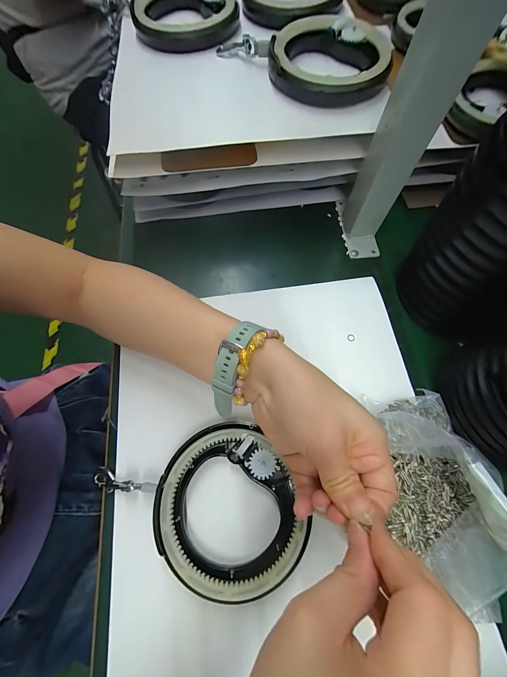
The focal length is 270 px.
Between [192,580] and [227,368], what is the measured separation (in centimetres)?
17.1

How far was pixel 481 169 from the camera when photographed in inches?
8.63

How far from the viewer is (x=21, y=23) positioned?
0.63 metres

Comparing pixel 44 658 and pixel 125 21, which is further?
pixel 125 21

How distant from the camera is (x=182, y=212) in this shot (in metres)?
0.36

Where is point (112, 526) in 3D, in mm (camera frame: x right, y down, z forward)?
(-130, 173, 247)

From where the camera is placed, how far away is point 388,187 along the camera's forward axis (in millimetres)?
282

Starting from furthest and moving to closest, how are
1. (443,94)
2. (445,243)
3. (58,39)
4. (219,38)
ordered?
(58,39) > (219,38) > (445,243) > (443,94)

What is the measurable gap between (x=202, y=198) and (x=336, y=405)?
0.30m

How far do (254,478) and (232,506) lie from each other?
4.0 cm

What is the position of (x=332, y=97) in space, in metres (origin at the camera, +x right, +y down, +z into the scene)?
(0.082, -0.250, 0.280)

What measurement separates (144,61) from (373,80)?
324 mm

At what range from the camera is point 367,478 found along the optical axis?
0.17 meters

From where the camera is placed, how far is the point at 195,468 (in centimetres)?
24.4

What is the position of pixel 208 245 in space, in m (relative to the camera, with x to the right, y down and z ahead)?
(-0.073, -0.150, 0.432)

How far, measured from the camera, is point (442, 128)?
330 mm

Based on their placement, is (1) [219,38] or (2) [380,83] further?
(1) [219,38]

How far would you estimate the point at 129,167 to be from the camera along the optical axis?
0.907ft

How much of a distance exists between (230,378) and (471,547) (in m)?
0.23

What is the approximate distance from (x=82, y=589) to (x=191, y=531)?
7.04 inches

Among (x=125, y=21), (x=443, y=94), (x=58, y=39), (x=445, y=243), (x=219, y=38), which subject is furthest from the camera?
(x=58, y=39)

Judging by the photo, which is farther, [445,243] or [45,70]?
[45,70]

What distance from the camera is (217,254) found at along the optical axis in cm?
45.1
